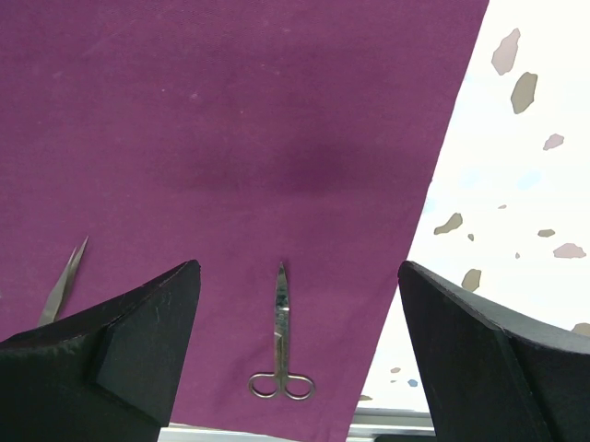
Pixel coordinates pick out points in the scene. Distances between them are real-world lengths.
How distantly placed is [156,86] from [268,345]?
19.0 cm

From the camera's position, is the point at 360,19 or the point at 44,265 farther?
the point at 44,265

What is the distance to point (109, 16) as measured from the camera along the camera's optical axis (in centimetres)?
17.7

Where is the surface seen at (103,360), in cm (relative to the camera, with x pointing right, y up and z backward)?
(-4.3, -2.9, -7.7)

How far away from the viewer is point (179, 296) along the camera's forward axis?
4.89 inches

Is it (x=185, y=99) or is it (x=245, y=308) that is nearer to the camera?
(x=185, y=99)

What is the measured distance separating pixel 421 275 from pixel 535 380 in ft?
0.198

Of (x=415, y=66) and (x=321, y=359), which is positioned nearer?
(x=415, y=66)

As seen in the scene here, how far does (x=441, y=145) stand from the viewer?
0.199 metres

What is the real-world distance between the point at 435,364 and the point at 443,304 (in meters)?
0.021

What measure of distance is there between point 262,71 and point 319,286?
5.44 inches

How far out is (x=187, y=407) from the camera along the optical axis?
30.7cm

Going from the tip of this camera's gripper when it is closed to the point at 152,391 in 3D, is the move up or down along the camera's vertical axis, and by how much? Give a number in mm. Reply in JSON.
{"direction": "down", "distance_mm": 29}

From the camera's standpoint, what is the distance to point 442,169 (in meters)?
0.206

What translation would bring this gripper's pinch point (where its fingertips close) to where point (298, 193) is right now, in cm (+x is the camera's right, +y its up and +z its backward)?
(-0.1, 3.7, -6.6)

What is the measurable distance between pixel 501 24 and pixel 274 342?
23.8 cm

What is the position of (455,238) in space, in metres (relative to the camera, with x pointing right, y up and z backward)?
(0.096, -0.008, -0.226)

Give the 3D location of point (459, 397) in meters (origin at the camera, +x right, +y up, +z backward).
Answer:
(0.041, -0.044, -0.093)

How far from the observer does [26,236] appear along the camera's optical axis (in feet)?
0.776

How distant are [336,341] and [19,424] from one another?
0.741 ft

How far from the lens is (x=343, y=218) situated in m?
0.222

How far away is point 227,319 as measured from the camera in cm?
26.2

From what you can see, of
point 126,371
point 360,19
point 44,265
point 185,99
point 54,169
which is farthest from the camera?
point 44,265

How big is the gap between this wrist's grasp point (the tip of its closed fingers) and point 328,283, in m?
0.098

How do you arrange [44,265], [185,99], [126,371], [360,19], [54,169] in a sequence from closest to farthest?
[126,371], [360,19], [185,99], [54,169], [44,265]

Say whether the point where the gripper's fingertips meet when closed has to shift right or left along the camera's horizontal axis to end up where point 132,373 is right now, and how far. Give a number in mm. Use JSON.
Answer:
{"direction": "left", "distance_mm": 41}

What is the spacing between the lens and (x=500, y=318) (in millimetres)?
86
